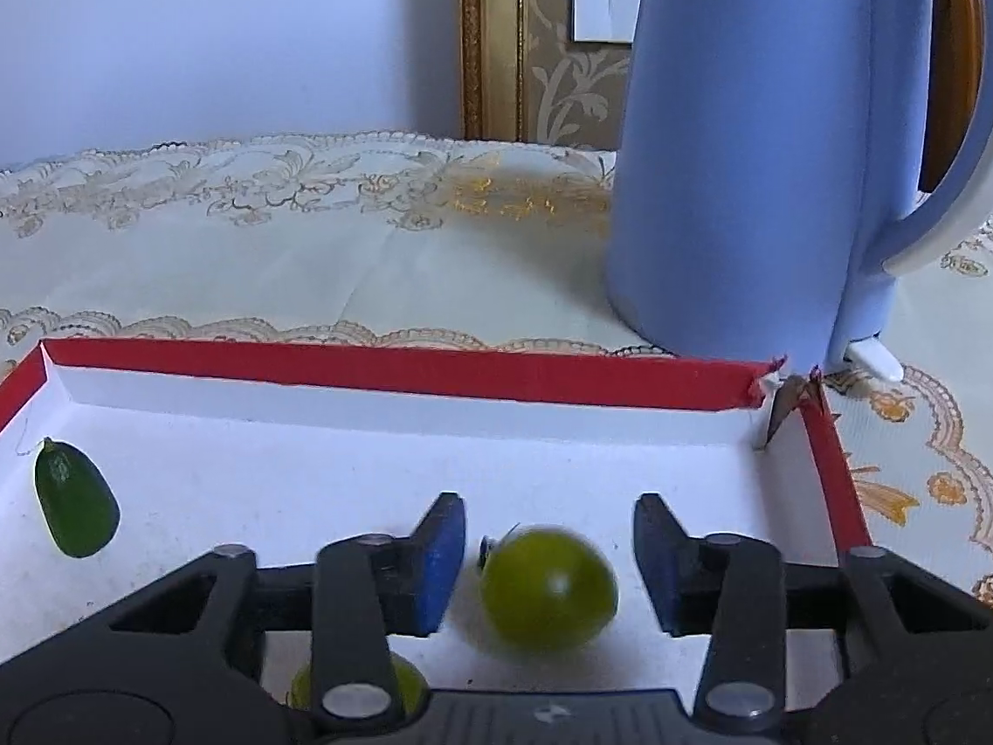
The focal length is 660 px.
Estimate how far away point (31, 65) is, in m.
0.69
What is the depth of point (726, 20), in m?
0.21
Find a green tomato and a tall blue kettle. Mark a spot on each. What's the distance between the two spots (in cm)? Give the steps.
Green tomato: at (549, 601), depth ≈ 12.9 cm
Tall blue kettle: at (785, 120), depth ≈ 21.8 cm
Offset across the image ≈ 16.2 cm
Depth offset = 21.8 − 12.9 = 8.9 cm
Straight-line distance = √(offset across the image² + depth offset²) = √(16.2² + 8.9²) = 18.5 cm
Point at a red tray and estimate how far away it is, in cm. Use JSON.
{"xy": [401, 365], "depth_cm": 22.5}
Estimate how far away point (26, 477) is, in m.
0.20
